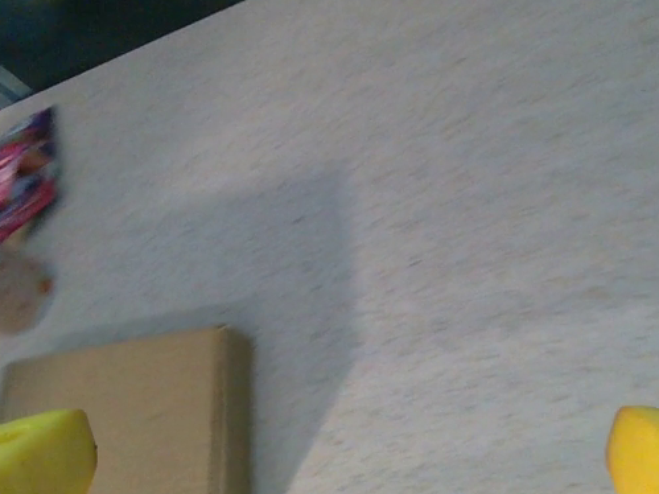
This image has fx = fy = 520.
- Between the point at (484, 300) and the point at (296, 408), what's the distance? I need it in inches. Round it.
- Looks like 6in.
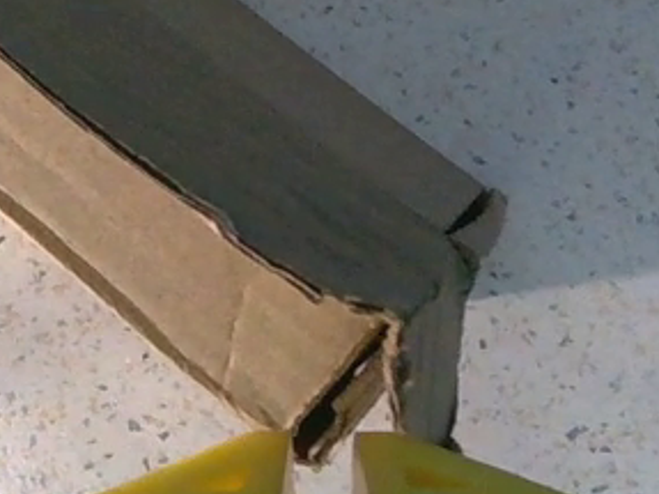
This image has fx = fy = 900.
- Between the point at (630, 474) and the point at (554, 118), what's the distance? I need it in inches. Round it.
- Looks like 4in.
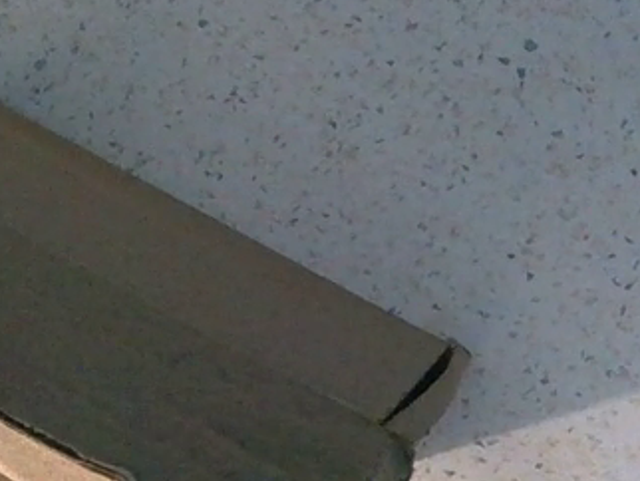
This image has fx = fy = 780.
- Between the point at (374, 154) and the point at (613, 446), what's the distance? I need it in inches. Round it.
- Looks like 5in.
